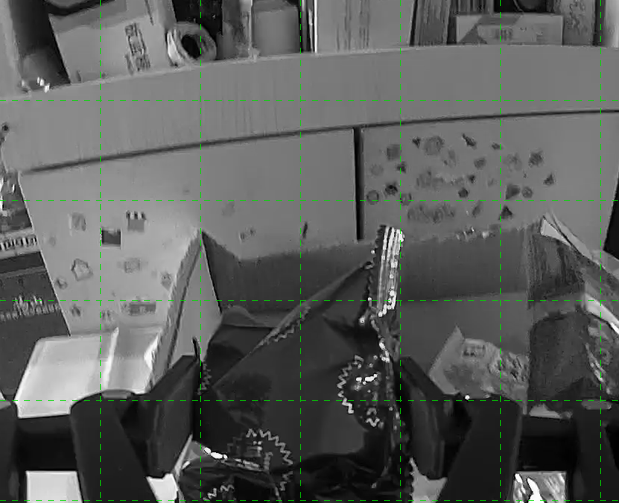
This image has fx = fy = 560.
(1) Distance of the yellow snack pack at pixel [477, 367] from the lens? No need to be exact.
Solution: about 35 cm
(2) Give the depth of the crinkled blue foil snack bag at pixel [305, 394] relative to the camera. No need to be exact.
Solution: about 13 cm
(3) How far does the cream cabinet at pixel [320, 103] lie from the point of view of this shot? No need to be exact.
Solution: about 40 cm
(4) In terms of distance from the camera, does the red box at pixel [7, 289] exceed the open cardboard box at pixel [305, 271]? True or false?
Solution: true
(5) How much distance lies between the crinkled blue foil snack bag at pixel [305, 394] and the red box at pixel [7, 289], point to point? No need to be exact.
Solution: about 62 cm
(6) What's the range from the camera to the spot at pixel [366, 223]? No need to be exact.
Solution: about 46 cm
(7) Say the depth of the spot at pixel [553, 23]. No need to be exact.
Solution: about 43 cm
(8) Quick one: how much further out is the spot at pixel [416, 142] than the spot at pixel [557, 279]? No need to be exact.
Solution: about 25 cm
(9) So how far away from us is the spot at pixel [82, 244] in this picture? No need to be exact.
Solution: about 42 cm
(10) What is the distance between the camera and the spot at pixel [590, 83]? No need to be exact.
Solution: about 42 cm
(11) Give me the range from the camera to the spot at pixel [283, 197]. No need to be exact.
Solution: about 43 cm
